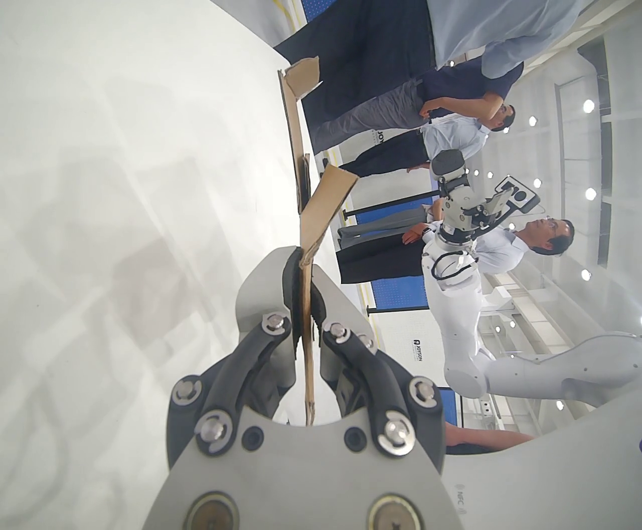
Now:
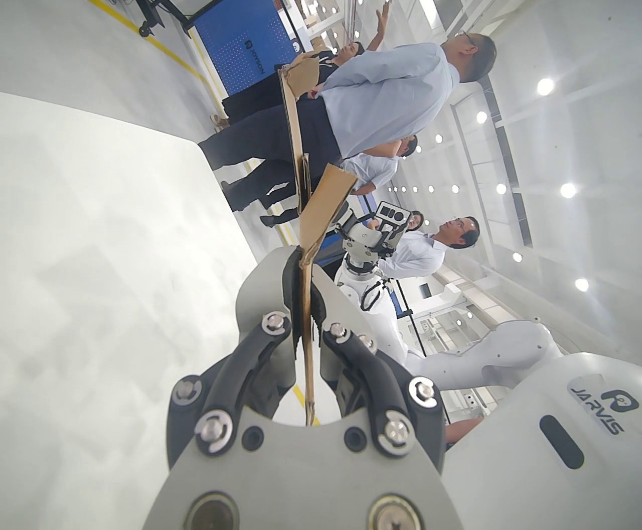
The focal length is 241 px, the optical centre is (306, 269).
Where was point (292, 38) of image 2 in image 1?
out of view
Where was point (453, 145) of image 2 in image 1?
[547, 132]
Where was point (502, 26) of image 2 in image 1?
[626, 12]
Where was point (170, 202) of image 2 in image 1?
[258, 120]
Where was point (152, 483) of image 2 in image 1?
hidden
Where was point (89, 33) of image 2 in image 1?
out of view
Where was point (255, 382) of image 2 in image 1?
on the gripper
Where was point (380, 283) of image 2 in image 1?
[471, 257]
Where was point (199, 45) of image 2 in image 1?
out of view
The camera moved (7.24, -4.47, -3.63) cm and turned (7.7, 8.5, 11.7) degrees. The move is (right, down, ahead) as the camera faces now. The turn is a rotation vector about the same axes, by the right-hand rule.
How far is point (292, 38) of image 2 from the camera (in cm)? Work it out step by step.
Same point in image 1: out of view, so can't triangulate
Depth by eye: about 257.2 cm
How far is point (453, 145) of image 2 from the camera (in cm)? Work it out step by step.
Same point in image 1: (547, 132)
Lens distortion: too large to triangulate
Depth by eye: about 458.7 cm
